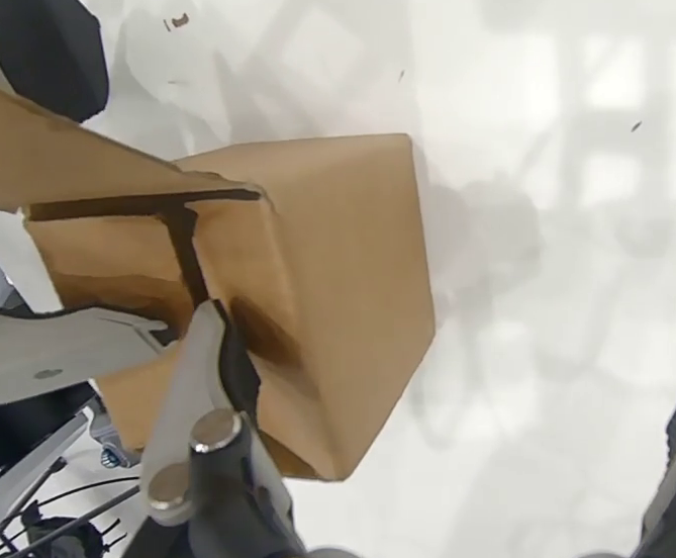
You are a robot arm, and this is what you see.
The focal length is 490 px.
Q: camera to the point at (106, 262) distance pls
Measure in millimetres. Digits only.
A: 134
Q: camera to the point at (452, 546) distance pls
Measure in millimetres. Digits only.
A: 228
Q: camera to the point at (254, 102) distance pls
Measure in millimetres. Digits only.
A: 182
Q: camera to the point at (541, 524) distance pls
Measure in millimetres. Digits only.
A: 195
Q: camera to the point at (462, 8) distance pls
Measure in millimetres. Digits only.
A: 133
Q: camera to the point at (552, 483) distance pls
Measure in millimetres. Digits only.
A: 184
